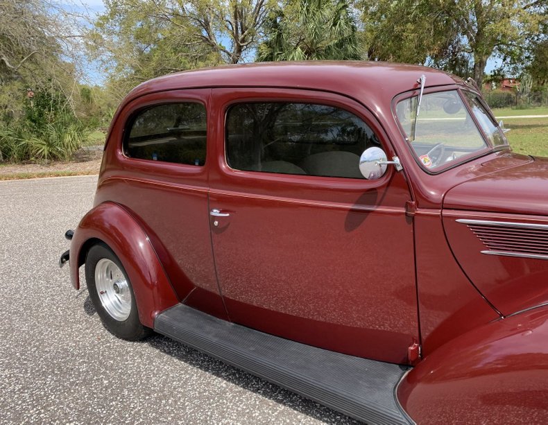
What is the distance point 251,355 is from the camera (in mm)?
2426

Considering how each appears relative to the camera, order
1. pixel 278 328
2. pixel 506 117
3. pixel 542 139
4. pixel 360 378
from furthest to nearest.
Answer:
pixel 506 117 > pixel 542 139 > pixel 278 328 > pixel 360 378

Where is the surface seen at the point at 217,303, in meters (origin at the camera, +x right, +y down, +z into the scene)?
(-0.36, 0.58, 2.88)

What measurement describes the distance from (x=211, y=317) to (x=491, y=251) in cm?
174

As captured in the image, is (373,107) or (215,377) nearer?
(373,107)

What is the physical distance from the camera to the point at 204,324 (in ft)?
9.19

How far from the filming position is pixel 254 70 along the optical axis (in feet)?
8.49

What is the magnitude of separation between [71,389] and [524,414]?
2.47 m

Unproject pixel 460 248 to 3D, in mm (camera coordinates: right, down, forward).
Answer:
(810, 157, 1956)

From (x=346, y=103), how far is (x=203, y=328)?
157 cm

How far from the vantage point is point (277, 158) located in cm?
253

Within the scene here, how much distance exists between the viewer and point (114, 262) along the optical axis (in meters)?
3.21

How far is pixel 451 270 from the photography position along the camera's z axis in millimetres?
1988

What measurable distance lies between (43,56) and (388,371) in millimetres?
13349

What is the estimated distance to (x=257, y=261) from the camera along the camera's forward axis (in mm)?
2557

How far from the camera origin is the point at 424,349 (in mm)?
2139

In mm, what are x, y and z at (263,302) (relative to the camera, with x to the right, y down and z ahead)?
(-63, 526, 2623)

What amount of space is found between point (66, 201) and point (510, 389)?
8273 millimetres

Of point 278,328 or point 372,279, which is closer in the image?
point 372,279

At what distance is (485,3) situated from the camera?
17547 millimetres

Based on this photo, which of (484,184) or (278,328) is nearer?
(484,184)

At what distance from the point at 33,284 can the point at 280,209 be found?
325 cm

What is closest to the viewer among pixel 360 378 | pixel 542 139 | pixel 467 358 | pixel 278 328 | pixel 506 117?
pixel 467 358
